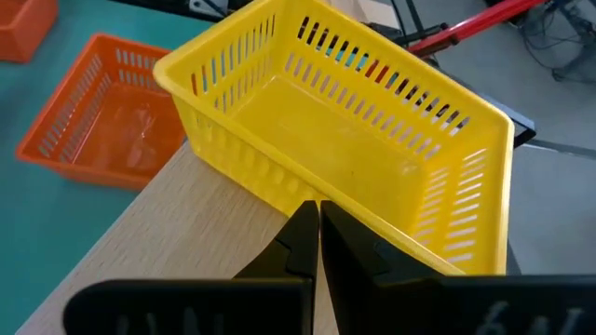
Along the camera's viewing axis, pixel (237,111) is 188 millimetres out.
The direct distance between the light-wood shelf at (177,251) and pixel (567,15) works out to 3715 millimetres.
From the camera's viewpoint, the closer of pixel (482,18) and pixel (429,16) is pixel (482,18).
From the viewpoint of this photo, the light-wood shelf at (177,251) is 137 millimetres away.
The z-distance from the camera to pixel (522,74) is 2302 millimetres.
The camera sees pixel (567,15) at a depth of 2610 millimetres.
The range from the camera to pixel (75,67) is 271 millimetres.
The distance from the camera to pixel (576,169) is 1920 millimetres.
